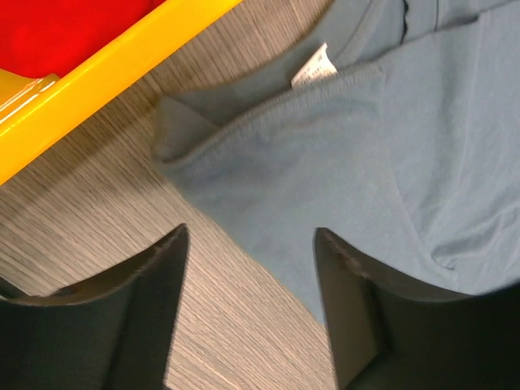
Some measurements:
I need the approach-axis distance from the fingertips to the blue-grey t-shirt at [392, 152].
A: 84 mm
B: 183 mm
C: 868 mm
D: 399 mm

A

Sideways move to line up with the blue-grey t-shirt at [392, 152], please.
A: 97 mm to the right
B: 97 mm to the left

A

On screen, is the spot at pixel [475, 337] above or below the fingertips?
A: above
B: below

B

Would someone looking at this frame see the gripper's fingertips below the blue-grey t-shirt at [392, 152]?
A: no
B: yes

B

